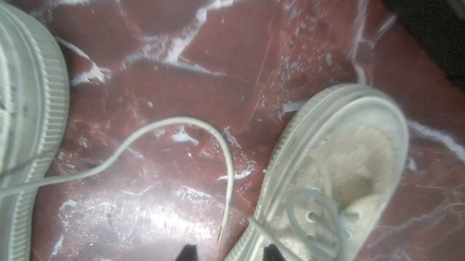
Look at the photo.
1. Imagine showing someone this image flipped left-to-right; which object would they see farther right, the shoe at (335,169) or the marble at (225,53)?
the marble
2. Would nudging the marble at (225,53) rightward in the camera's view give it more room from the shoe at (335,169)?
no
